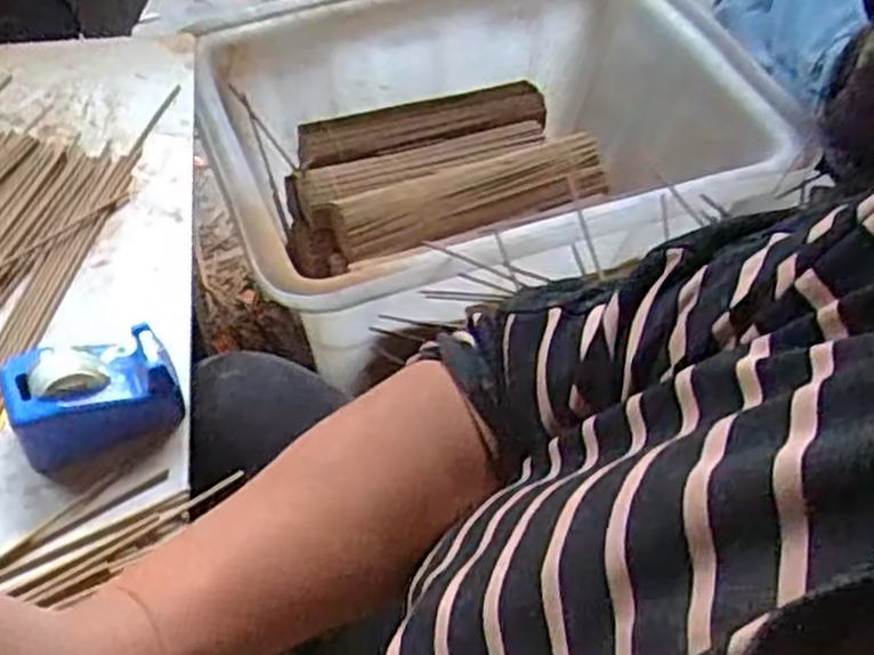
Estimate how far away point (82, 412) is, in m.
0.509
